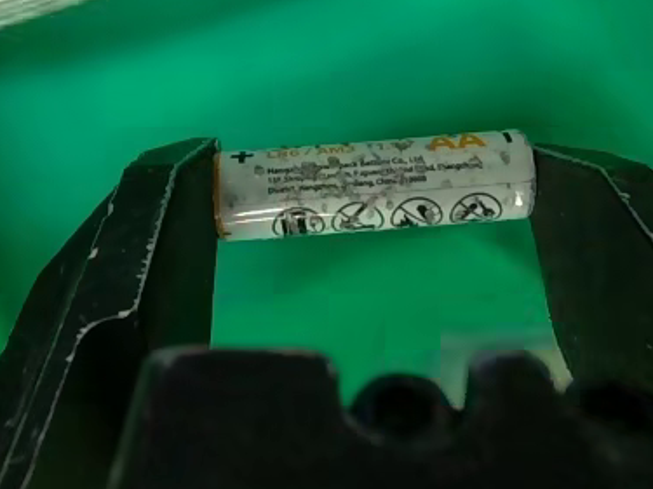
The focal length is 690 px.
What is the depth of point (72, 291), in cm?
6.5
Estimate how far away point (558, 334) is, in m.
0.10
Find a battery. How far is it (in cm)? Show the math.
Location: (446, 180)
Edge pixels: (216, 198), (532, 173)
Apparent span = sqrt((532 - 216)**2 + (198 - 173)**2) = 317 px
Physical span ~ 4.8 cm
Depth = focal length * physical span / apparent span = 690 * 4.8 / 317 = 10.4 cm
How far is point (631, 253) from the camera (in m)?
0.07
